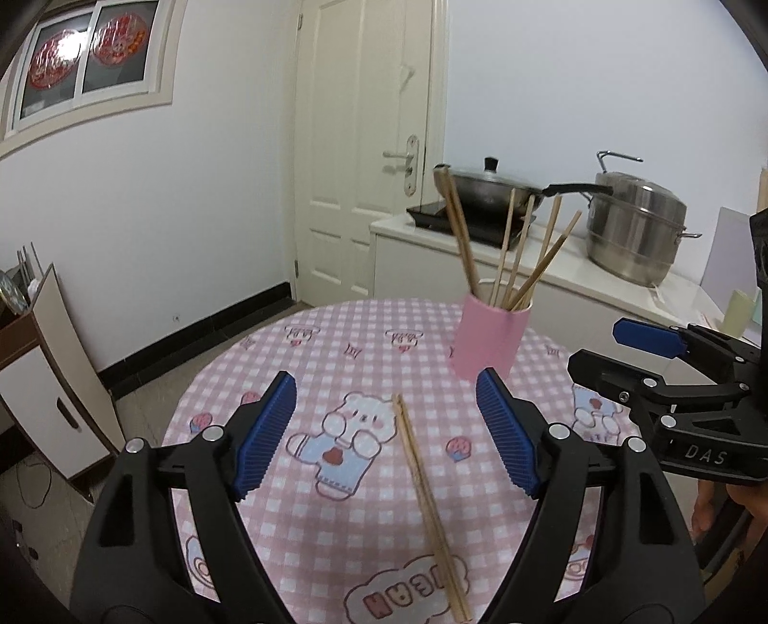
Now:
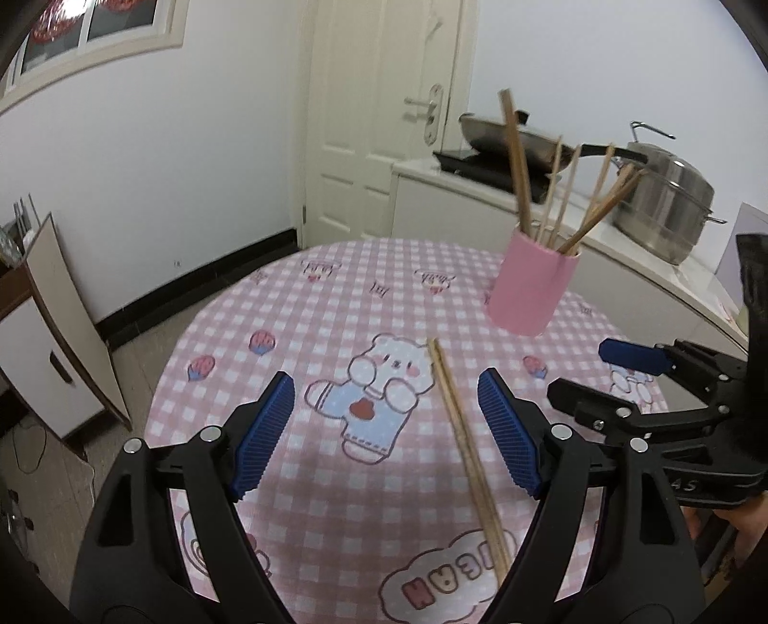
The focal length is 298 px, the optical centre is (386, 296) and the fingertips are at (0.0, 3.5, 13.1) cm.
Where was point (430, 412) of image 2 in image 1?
[391, 458]
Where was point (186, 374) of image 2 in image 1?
[189, 428]
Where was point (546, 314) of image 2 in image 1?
[507, 363]
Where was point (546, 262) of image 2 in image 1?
[496, 319]
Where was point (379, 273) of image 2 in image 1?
[353, 336]
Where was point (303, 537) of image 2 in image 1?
[283, 557]
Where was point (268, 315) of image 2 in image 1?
[256, 378]
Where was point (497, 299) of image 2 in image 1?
[459, 354]
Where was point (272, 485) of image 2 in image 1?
[259, 516]
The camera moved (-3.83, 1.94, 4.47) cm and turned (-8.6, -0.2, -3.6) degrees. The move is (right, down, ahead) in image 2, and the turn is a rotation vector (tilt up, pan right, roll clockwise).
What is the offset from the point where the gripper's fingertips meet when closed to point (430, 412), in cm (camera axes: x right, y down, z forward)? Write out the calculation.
Same point in image 1: (391, 458)
Lens distortion: too large to triangulate
Estimated depth ≈ 22.6 cm
Right of the camera ≈ 3.5 cm
Down from the camera ≈ 9.4 cm
Offset = (right, down, depth) − fingertips = (3.5, 9.4, 22.6) − (0.0, 3.5, 13.1) = (3.5, 5.9, 9.5) cm
Between the fingers? no
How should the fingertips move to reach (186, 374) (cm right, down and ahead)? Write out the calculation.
Same point in image 1: (189, 428)
Lens distortion: too large to triangulate
Estimated depth ≈ 21.8 cm
Right of the camera ≈ -18.1 cm
Down from the camera ≈ 7.1 cm
Offset = (right, down, depth) − fingertips = (-18.1, 7.1, 21.8) − (0.0, 3.5, 13.1) = (-18.1, 3.6, 8.7) cm
Between the fingers? no
